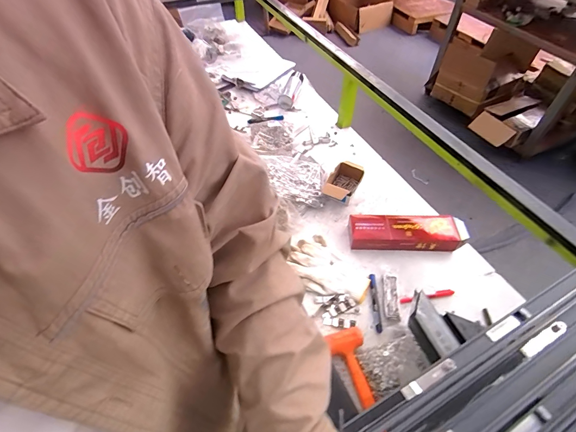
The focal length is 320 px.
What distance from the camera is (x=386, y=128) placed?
2032 mm

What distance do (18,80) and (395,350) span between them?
0.732 metres

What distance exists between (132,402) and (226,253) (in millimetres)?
131

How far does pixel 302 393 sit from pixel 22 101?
0.995 feet

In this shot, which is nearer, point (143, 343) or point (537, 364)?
point (143, 343)

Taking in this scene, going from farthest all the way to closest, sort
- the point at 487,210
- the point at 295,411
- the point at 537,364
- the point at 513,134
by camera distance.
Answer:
the point at 513,134 → the point at 487,210 → the point at 537,364 → the point at 295,411

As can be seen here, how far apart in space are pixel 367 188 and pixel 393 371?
0.568m

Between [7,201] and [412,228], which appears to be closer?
[7,201]

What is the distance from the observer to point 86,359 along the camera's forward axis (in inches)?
7.94

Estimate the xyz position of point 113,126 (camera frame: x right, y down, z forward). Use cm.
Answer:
(-9.8, -5.0, 18.1)

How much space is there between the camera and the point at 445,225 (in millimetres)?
880

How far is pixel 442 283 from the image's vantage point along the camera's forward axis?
2.685 ft

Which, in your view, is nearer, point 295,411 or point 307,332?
point 295,411

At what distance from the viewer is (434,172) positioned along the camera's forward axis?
183.2 centimetres

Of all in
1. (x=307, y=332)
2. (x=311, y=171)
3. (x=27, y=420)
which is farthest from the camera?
(x=311, y=171)

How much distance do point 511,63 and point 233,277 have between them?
98.67 inches

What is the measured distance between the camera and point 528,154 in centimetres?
201.3

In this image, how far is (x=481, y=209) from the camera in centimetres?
166.1

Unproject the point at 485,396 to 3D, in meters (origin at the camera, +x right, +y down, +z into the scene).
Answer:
(0.253, 0.232, 0.414)

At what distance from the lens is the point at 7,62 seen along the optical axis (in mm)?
146

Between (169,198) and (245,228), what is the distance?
8.9 centimetres

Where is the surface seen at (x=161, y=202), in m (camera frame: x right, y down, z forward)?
(-0.082, -0.009, 0.209)

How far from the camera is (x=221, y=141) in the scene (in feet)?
0.863
